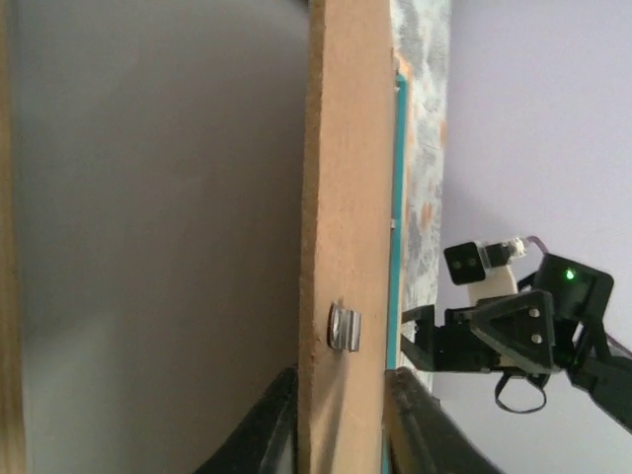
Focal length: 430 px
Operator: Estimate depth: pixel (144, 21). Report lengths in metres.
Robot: 0.130
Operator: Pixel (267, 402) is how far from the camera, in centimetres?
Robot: 7.4
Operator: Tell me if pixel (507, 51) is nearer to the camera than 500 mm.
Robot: No.
